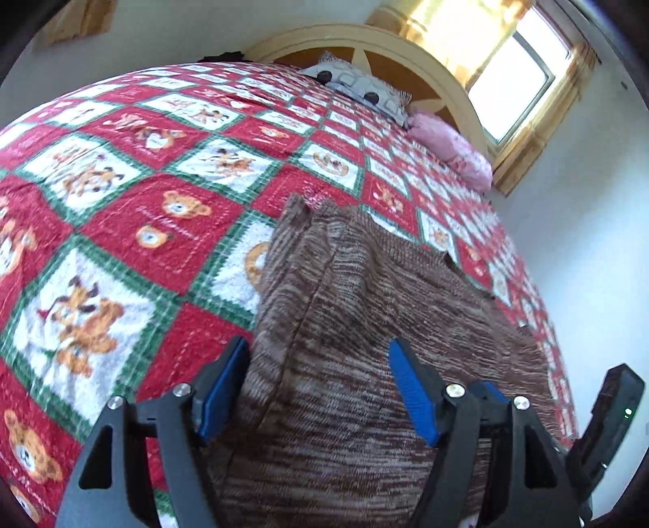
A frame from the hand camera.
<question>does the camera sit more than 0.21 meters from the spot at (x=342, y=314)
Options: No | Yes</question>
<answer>No</answer>
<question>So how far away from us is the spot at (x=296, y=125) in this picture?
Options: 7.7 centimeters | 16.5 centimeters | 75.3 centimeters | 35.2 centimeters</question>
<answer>35.2 centimeters</answer>
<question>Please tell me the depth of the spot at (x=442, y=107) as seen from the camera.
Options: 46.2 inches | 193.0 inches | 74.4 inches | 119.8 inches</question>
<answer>46.2 inches</answer>
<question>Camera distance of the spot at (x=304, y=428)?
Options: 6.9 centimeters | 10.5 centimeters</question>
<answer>10.5 centimeters</answer>
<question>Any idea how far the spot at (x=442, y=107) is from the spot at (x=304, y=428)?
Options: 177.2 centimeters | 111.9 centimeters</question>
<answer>177.2 centimeters</answer>
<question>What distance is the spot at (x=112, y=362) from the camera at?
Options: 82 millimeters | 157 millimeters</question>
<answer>82 millimeters</answer>
